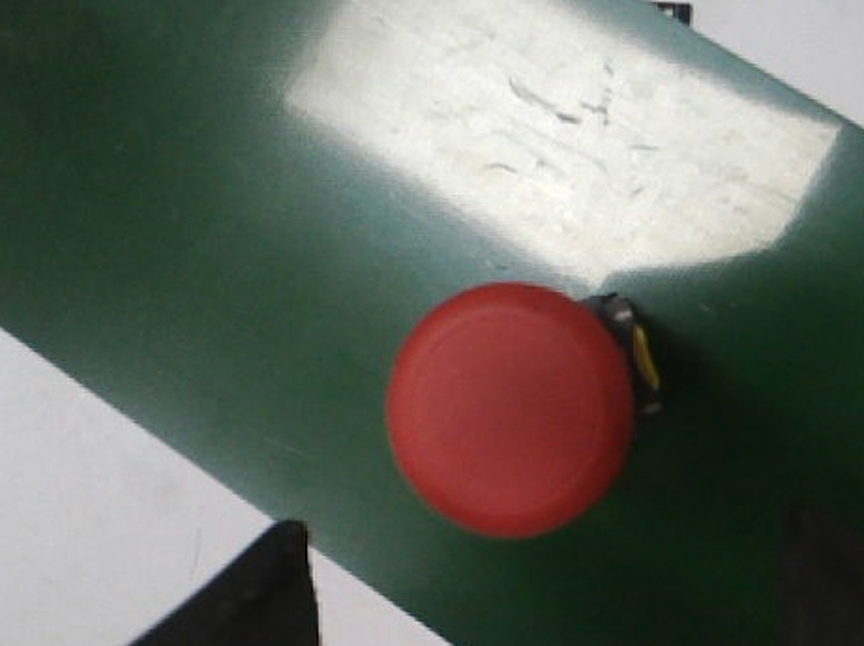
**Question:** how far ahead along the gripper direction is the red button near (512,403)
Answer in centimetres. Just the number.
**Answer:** 2.3

